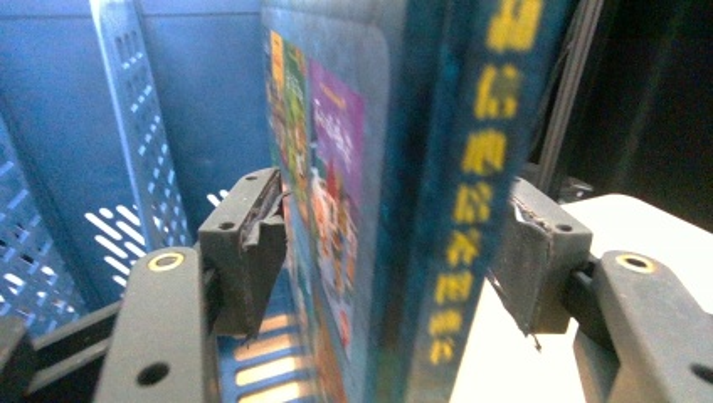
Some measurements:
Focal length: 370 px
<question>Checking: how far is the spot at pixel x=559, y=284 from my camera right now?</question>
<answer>8.0 centimeters</answer>
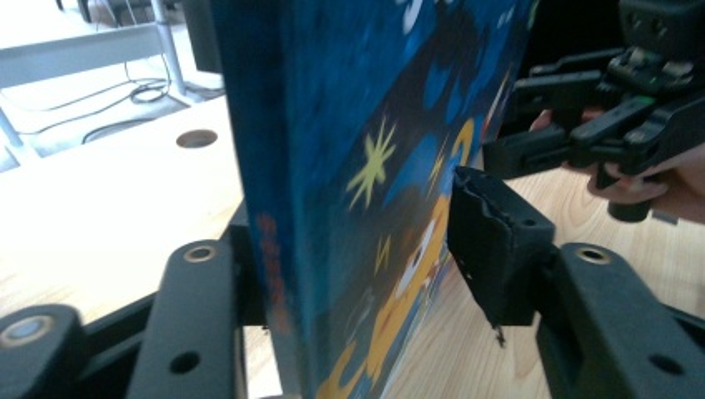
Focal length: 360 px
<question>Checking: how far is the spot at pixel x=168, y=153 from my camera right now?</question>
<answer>42.4 centimeters</answer>
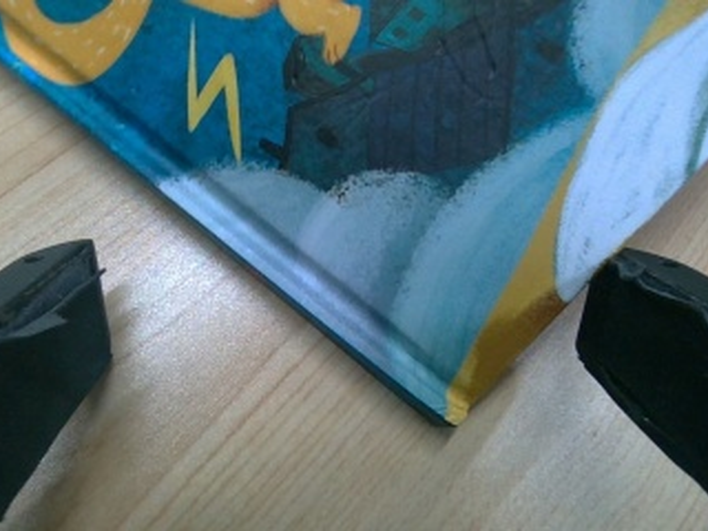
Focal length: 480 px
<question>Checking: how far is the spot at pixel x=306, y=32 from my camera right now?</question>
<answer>8.7 centimeters</answer>
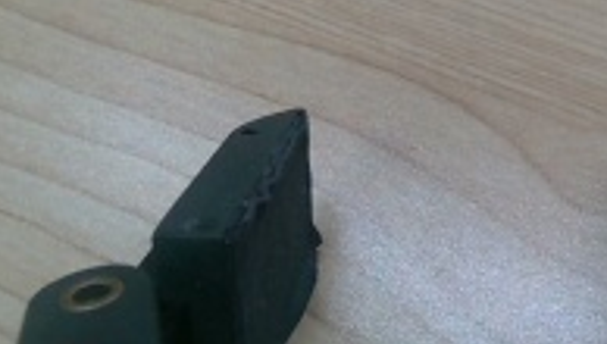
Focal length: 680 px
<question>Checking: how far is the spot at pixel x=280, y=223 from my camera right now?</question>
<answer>7.8 centimeters</answer>
